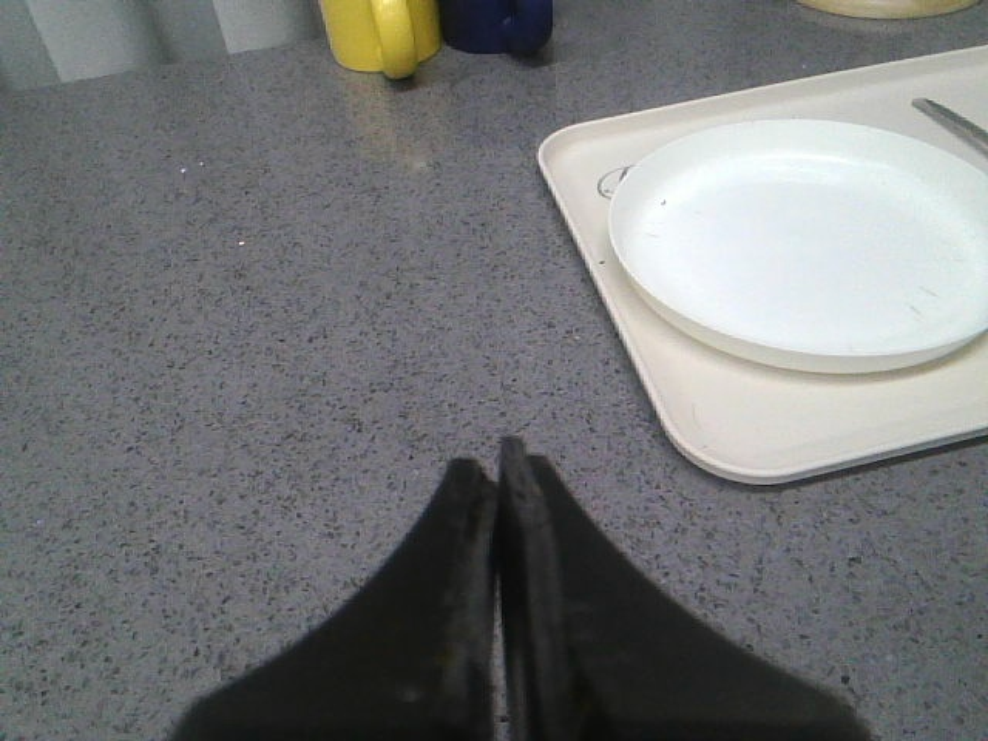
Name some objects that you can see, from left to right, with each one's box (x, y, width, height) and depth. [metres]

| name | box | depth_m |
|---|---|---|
| beige tray | [539, 46, 449, 437] | 0.298 |
| white plate | [610, 120, 378, 254] | 0.367 |

